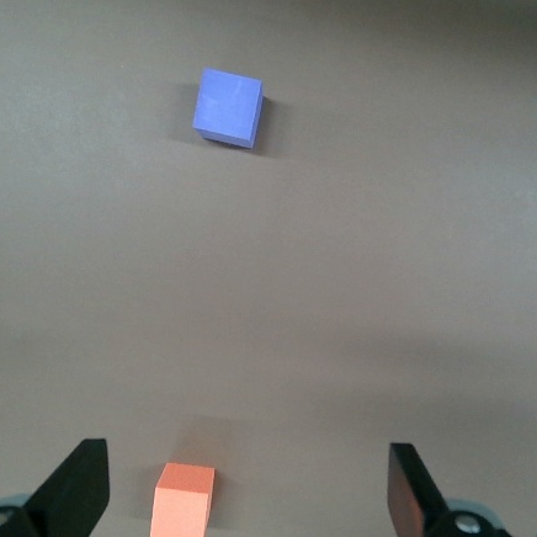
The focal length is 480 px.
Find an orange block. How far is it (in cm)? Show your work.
Location: (184, 501)
Edges: (153, 499), (211, 506)
Span in the image = sqrt((211 - 153)^2 + (506 - 499)^2) = 58 px
True span: about 6.6 cm
Depth = focal length * true span / span in the image = 480 * 6.6 / 58 = 54.6 cm
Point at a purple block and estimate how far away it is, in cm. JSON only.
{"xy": [227, 106], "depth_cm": 47.8}
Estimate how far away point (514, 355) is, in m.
0.575
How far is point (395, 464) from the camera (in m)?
0.137
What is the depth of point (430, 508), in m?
0.114
